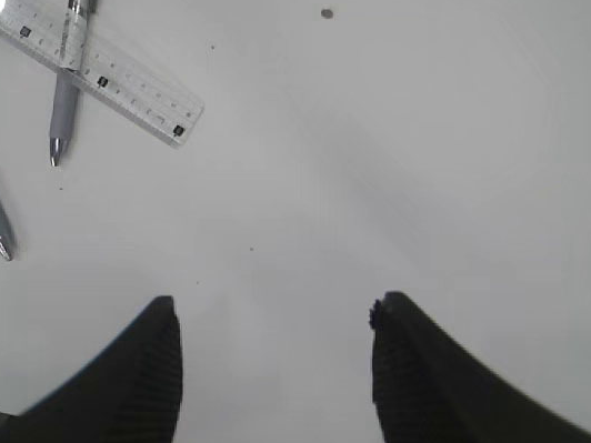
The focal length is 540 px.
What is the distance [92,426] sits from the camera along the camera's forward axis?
0.236ft

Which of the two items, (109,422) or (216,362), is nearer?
(109,422)

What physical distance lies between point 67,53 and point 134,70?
38 mm

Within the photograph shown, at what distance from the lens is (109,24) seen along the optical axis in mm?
309

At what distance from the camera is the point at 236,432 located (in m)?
0.323

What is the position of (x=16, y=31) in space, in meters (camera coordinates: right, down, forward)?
(-0.157, -0.106, 0.299)

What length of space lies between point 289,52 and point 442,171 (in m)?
0.107

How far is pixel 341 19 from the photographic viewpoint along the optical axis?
0.297 m

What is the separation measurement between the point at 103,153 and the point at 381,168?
6.33 inches

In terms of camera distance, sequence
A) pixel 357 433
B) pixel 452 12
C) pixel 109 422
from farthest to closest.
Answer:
pixel 357 433
pixel 452 12
pixel 109 422

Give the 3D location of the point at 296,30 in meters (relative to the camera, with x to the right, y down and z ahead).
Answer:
(0.000, -0.107, 0.300)

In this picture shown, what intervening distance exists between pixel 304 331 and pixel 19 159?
19.6cm

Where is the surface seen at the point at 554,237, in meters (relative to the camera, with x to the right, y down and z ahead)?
(0.137, 0.008, 0.297)

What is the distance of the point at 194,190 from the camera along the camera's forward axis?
313mm

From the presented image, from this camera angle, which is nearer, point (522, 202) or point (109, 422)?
point (109, 422)

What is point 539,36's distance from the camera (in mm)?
288

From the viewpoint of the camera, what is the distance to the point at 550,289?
29.9 cm

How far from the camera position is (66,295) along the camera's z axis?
325mm

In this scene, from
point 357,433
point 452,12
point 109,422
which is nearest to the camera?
point 109,422

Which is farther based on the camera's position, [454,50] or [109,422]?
[454,50]

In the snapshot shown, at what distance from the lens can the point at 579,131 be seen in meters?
0.291

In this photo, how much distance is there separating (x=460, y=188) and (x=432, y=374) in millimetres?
228

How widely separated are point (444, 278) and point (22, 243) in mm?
246
